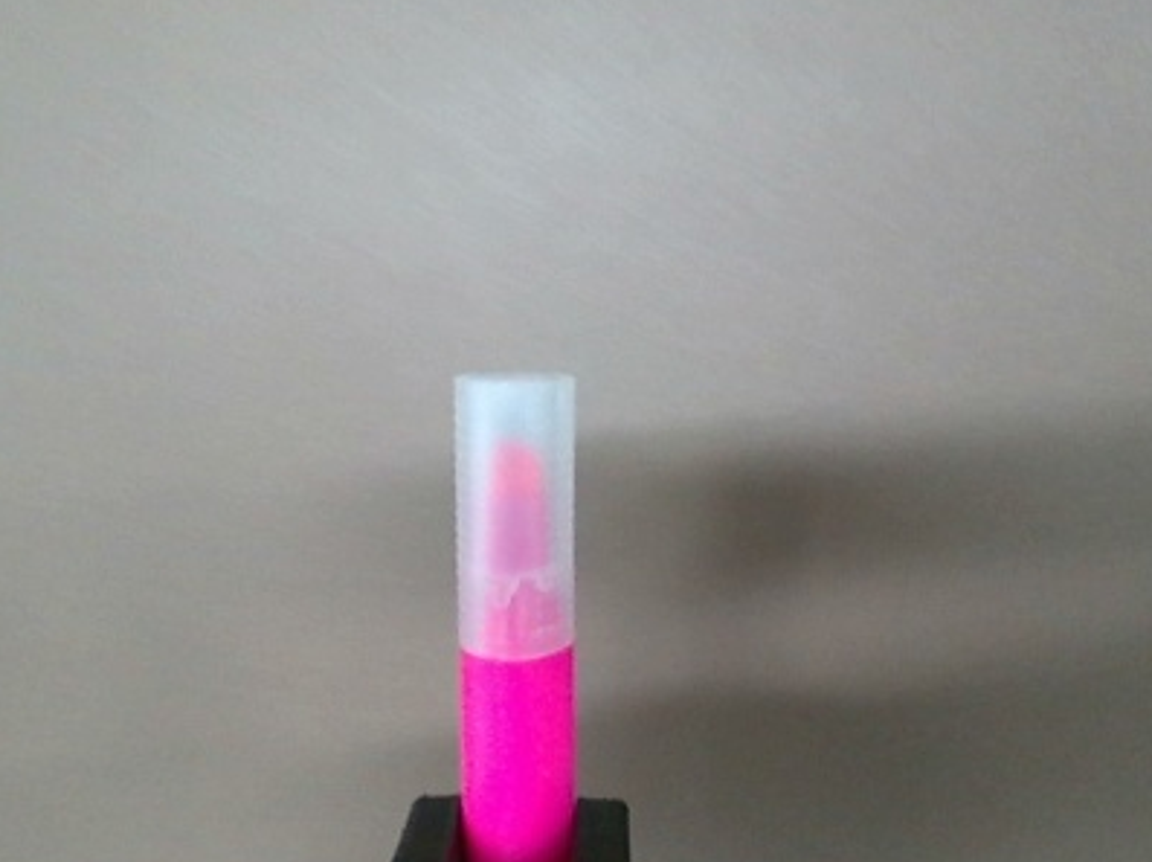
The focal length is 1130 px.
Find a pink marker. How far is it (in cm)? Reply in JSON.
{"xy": [509, 416], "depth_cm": 13.6}
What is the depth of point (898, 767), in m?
0.254
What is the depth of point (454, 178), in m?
0.246
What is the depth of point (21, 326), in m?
0.257
